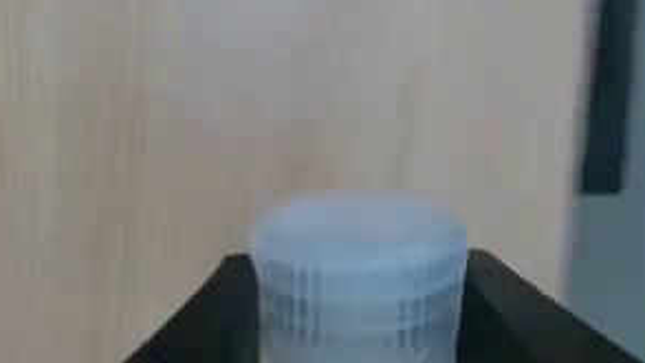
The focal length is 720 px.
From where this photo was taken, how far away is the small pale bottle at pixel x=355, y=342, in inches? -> 3.6 in
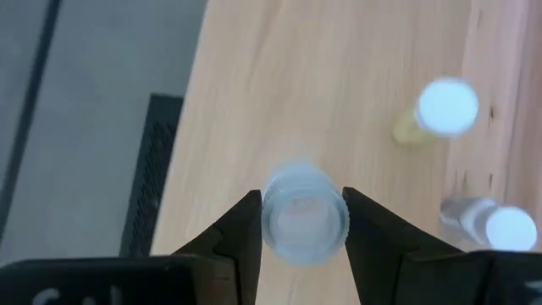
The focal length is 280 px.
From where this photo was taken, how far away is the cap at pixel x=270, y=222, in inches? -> 3.6 in
